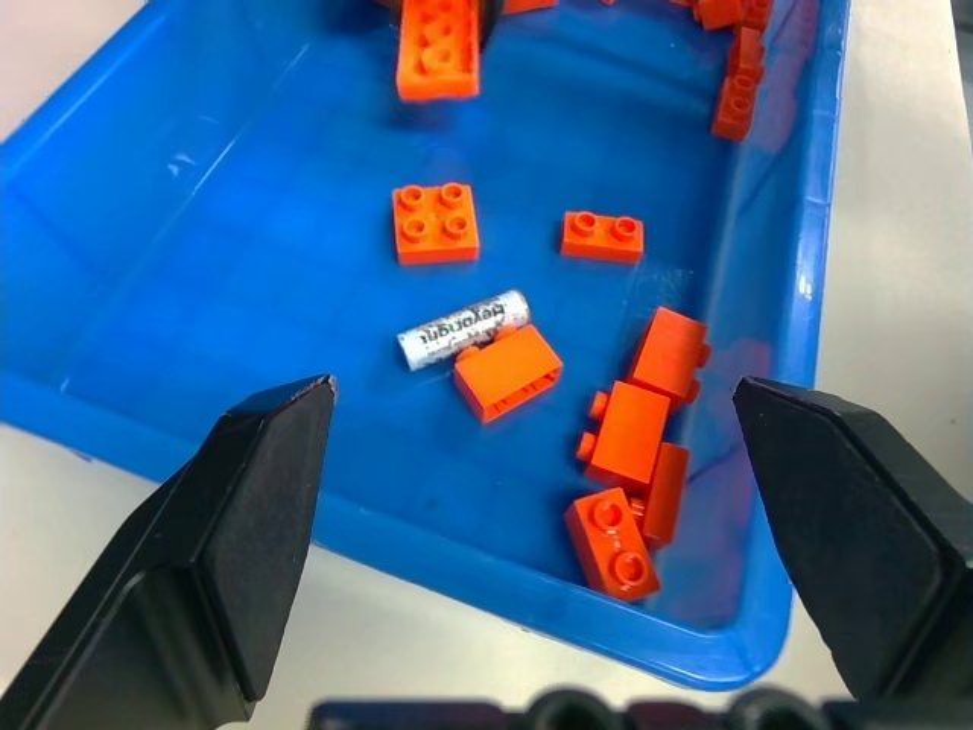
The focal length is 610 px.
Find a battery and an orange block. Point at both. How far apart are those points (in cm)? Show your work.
Battery: at (431, 342), depth ≈ 18.9 cm
Orange block: at (497, 376), depth ≈ 18.7 cm
Offset in the image plane ≈ 2.3 cm
Depth offset = 18.9 - 18.7 = 0.2 cm
Total distance = √(offset in the image plane² + depth offset²) = √(2.3² + 0.2²) = 2.3 cm
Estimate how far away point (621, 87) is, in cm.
26.9
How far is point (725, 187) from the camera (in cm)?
24.4
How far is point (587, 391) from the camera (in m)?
0.200
